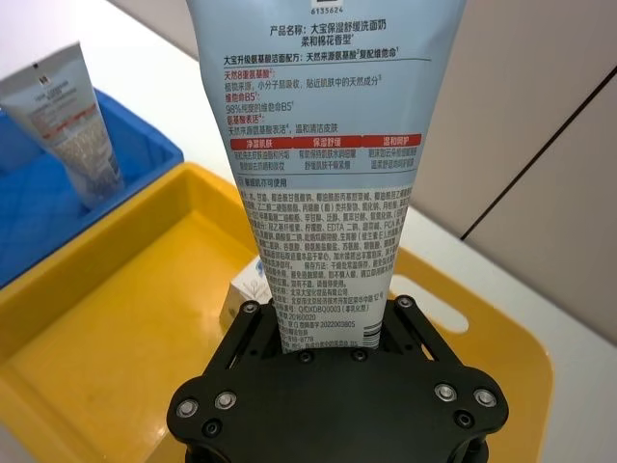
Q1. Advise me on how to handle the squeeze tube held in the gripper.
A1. Hold it firmly but gently, since squeezing too hard could force the contents out.

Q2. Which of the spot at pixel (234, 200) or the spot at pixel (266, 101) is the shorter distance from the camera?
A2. The spot at pixel (266, 101)

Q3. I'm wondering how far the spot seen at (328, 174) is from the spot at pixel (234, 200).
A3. 0.282 meters

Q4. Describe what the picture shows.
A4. A black gripper holds a light blue and white tube with Chinese text above a yellow tray containing a small white item, next to a blue bin with another tube in it.

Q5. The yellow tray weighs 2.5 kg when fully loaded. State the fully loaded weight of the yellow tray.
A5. 2.5 kg

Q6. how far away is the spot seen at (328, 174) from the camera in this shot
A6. 0.094 meters

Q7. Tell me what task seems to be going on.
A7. A gripper seems to be moving tubes between a yellow tray and a blue bin.

